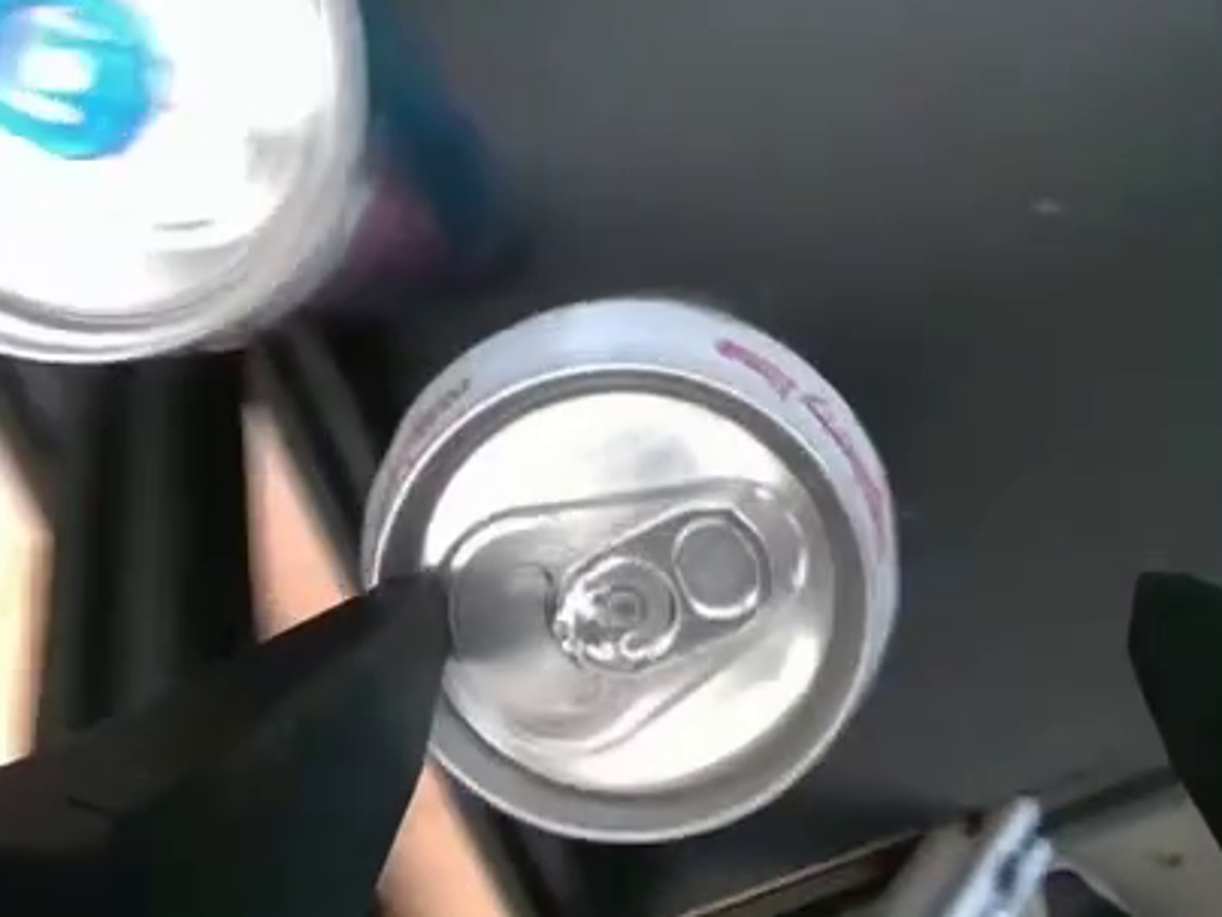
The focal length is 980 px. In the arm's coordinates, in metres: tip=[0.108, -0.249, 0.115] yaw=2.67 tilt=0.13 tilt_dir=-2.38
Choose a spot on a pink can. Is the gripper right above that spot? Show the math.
Pink can: at (621, 612)
Going straight down, the gripper lands at: (782, 620)
Gap right in the picture ~ -0.017 m
Gap up in the picture ~ 0.003 m
Picture right, in the arm's axes = (cos(yaw), sin(yaw)) = (cos(2.67), sin(2.67)) = (-0.891, 0.454)
Picture up, in the arm's axes = (-sin(yaw), cos(yaw)) = (-0.454, -0.891)
Move = gap right * picture right + gap up * picture up = -0.017 * (-0.891, 0.454) + 0.003 * (-0.454, -0.891) = (0.014, -0.010) m
New position = tip + move = (0.108, -0.249) + (0.014, -0.010) = (0.122, -0.259) m
Distance to move = sqrt(0.014**2 + (-0.010)**2) = 0.017 m
Lined up (within 0.02 m)? 0.017 < 0.02, so yes
